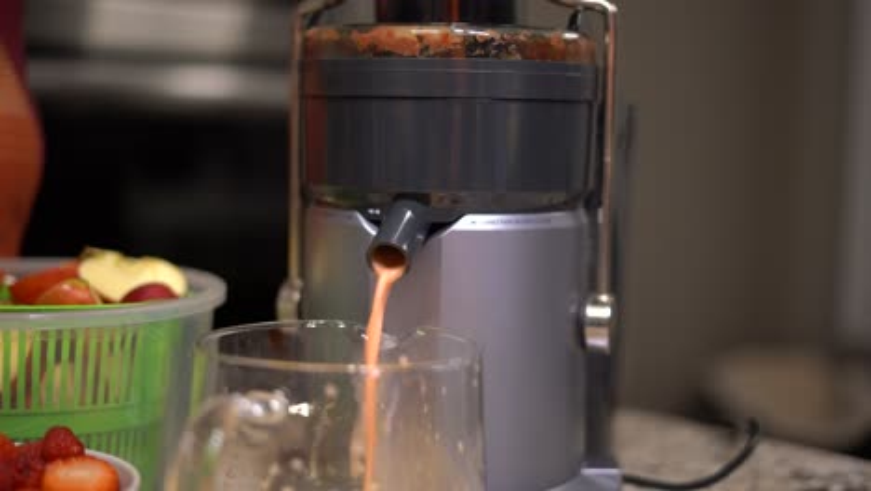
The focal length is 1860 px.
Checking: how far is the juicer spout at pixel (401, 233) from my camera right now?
1183mm
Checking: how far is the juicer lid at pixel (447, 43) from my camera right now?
1218mm
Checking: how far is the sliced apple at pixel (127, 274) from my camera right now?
1272mm
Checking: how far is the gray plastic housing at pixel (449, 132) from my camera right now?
1213mm
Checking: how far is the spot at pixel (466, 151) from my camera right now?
1214mm
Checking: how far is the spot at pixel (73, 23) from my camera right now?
1585mm
